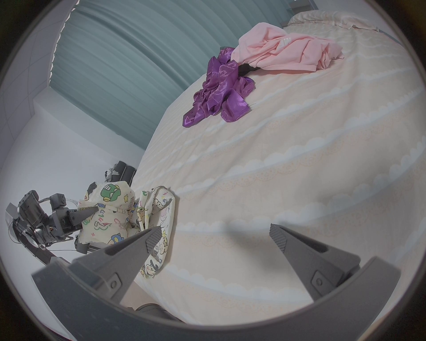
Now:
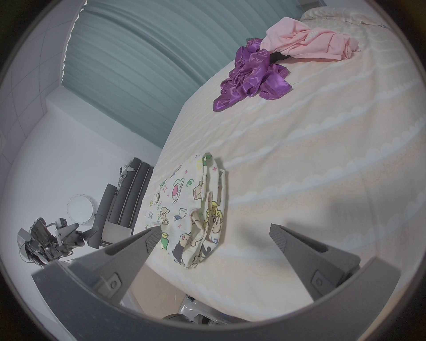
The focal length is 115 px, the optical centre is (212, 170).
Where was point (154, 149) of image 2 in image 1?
[139, 152]
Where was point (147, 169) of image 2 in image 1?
[132, 172]
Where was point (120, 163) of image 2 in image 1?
[106, 166]
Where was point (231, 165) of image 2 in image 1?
[183, 192]
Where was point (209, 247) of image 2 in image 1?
[158, 264]
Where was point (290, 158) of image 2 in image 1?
[224, 196]
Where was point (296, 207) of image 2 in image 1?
[218, 247]
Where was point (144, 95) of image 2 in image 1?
[129, 98]
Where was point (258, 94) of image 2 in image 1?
[220, 113]
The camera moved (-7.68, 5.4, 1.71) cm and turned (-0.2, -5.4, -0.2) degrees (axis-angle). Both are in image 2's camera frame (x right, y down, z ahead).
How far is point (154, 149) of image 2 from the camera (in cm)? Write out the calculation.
In image 1: (139, 152)
Lens distortion: too large to triangulate
Depth: about 216.0 cm
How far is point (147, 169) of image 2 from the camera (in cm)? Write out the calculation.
In image 1: (132, 172)
Lens distortion: too large to triangulate
Depth: about 195.7 cm
